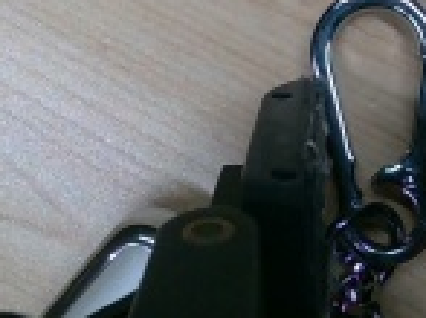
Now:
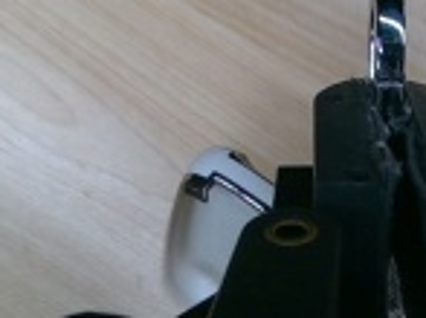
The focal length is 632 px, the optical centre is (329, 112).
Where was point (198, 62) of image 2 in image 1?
out of view
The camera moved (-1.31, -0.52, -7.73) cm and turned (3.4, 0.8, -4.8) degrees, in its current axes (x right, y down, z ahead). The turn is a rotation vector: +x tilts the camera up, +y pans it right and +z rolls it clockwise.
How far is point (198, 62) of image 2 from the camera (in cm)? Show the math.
Match in image 1: out of view, so can't triangulate
Depth by eye ≈ 18.6 cm
